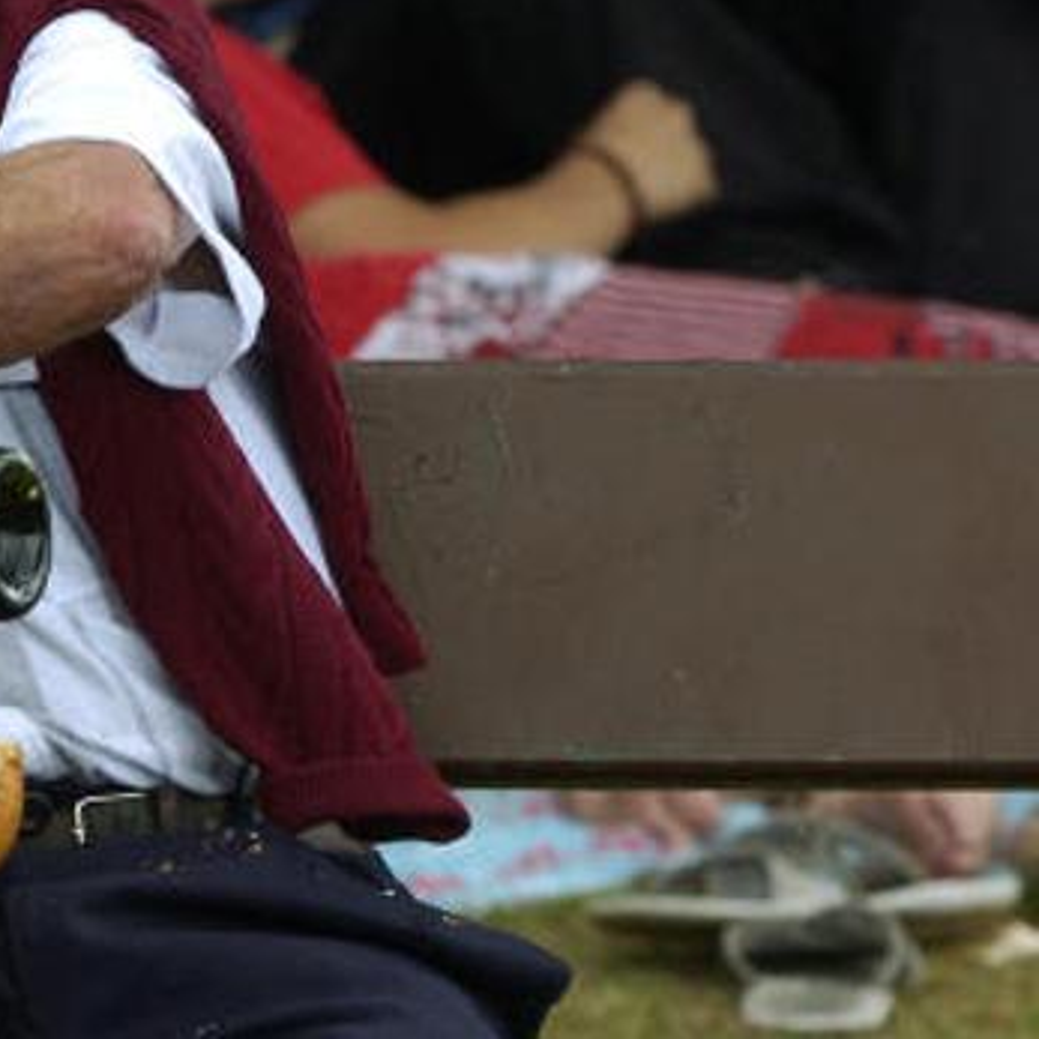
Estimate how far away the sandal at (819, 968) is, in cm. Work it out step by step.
Opposite edges: (719, 955), (920, 955)
True span ≈ 22.9 cm
Apparent span = 920 − 719 = 201 px
Focal length ≈ 12240 px
Distance from the camera = focal length × true span ÷ apparent span = 12240 × 22.9 ÷ 201 = 1394.5 cm
